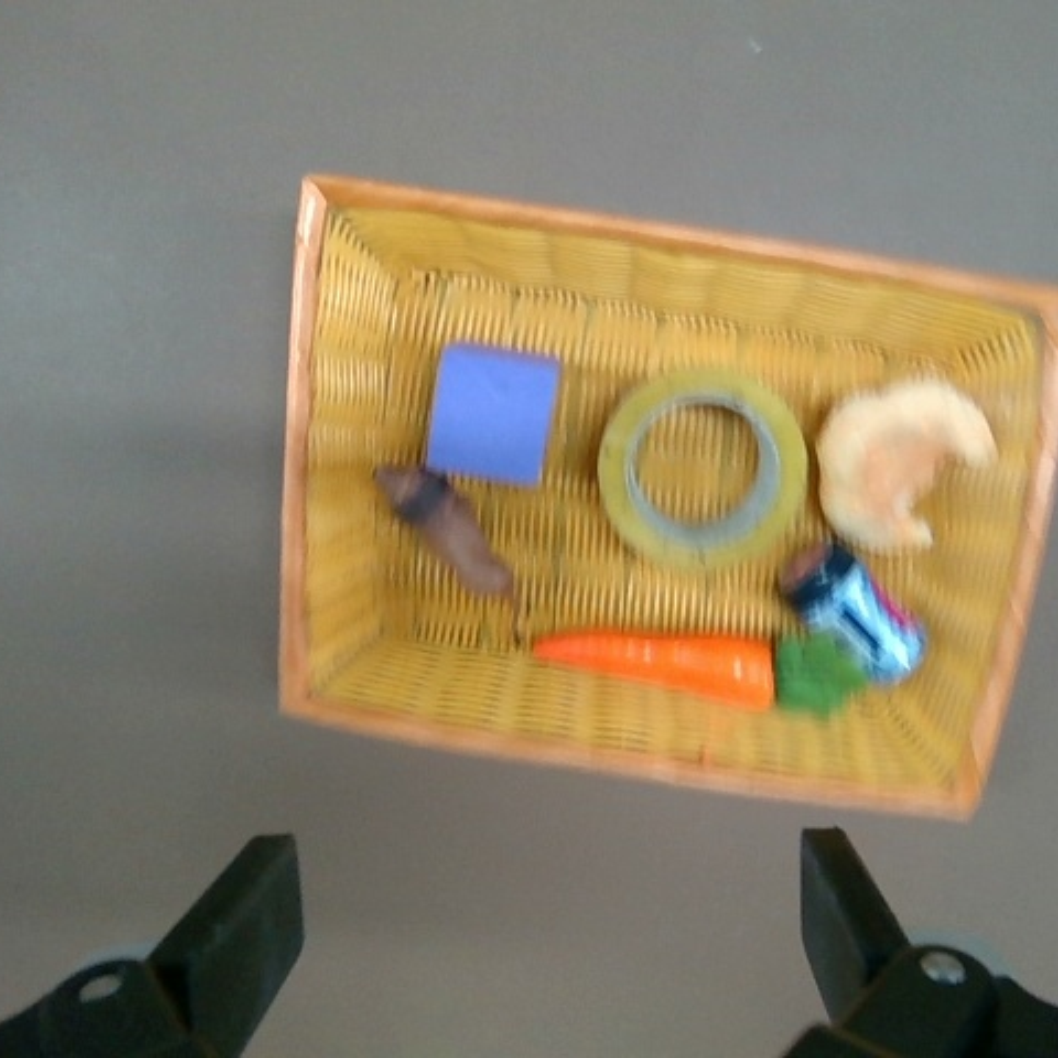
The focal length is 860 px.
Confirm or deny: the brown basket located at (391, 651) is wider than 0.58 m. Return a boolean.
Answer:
false
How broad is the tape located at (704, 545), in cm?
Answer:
11.7
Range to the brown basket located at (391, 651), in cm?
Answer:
49.7
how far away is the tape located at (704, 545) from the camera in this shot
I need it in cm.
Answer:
48.6
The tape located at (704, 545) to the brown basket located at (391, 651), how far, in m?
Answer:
0.191
